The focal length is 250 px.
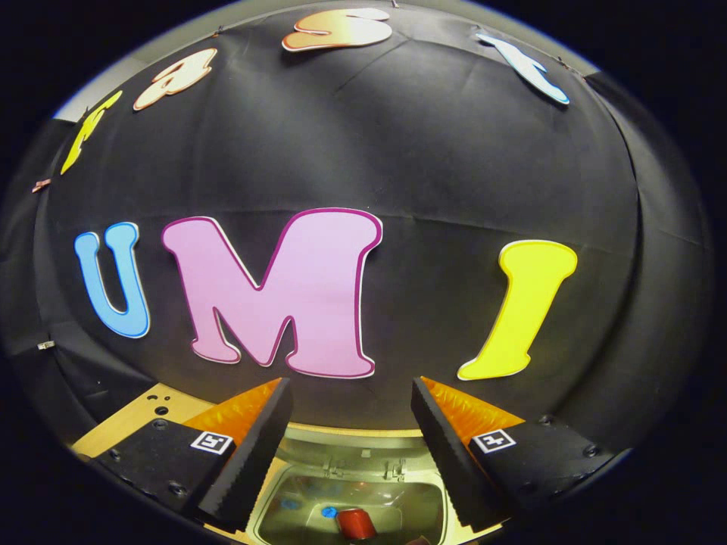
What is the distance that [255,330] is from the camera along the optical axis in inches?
13.56

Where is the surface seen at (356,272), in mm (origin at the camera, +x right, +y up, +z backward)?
(-9, -1, -308)

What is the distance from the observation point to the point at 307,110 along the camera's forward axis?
251 mm

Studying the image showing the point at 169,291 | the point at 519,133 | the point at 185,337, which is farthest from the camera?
the point at 185,337

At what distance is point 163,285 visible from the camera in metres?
0.329

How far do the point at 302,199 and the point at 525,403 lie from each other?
67.5cm

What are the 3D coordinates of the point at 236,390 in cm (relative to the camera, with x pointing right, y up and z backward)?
(-28.0, -29.7, -42.6)

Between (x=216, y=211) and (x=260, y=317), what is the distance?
7.49 inches

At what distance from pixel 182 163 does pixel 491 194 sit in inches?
18.12

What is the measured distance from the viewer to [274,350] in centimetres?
35.5

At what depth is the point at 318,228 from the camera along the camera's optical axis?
0.960 ft

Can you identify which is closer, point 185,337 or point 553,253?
point 553,253

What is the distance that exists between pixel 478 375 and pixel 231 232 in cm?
48.4

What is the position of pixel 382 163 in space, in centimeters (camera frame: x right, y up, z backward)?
(2.4, 15.2, -27.0)

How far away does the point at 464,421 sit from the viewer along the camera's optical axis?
0.082m

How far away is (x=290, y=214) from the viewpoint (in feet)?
0.953

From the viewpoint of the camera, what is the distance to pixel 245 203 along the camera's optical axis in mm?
287

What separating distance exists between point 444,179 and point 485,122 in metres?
0.131

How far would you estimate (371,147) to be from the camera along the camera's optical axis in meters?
0.265

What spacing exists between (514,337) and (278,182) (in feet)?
1.459

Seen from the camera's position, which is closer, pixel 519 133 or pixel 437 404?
pixel 437 404

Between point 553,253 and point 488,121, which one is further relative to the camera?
point 553,253

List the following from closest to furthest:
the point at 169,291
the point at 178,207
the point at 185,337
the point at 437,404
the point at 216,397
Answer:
the point at 437,404, the point at 178,207, the point at 169,291, the point at 185,337, the point at 216,397
